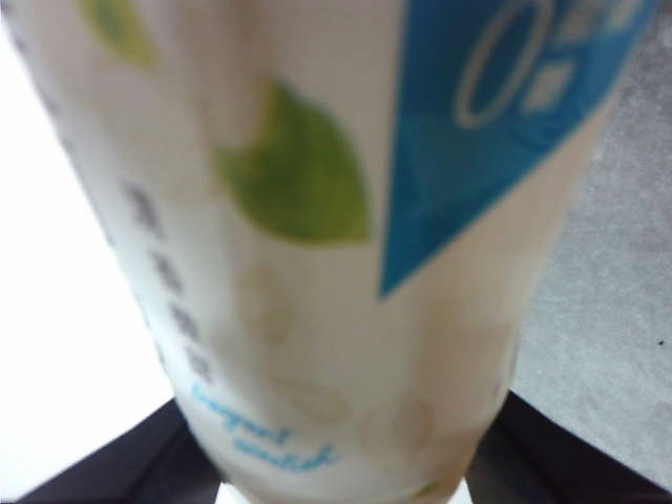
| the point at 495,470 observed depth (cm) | 8.9 |
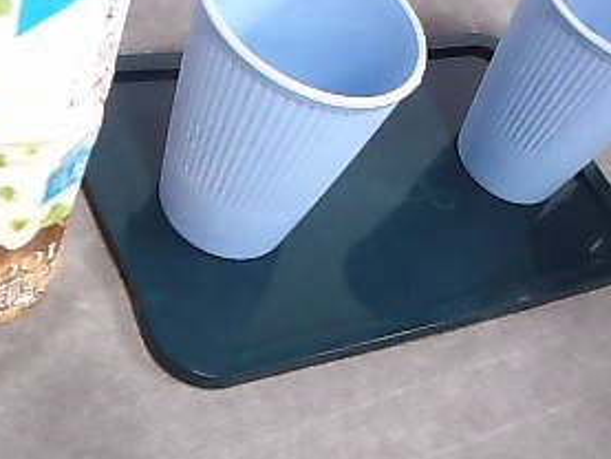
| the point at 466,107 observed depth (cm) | 52.0 |
